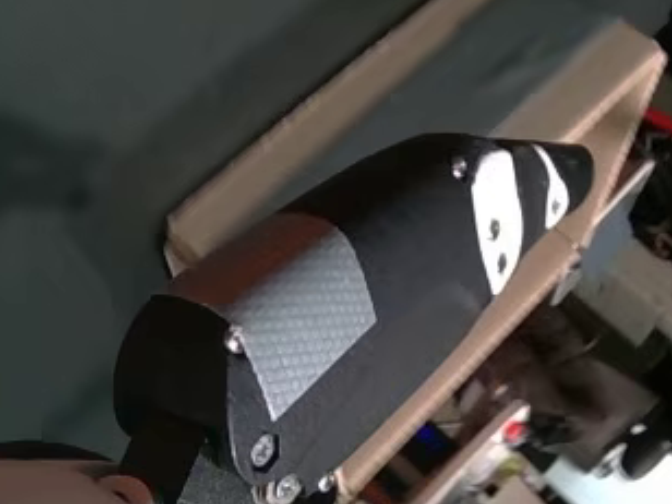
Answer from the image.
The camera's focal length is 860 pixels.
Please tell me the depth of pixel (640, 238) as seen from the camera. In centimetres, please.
221.4
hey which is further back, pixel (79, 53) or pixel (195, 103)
pixel (195, 103)
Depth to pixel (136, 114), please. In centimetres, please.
30.0
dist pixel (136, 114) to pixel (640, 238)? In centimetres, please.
210.0
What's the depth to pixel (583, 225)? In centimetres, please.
53.6
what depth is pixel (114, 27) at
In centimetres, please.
26.7
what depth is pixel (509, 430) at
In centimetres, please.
205.4
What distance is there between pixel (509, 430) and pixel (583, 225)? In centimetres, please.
160.8
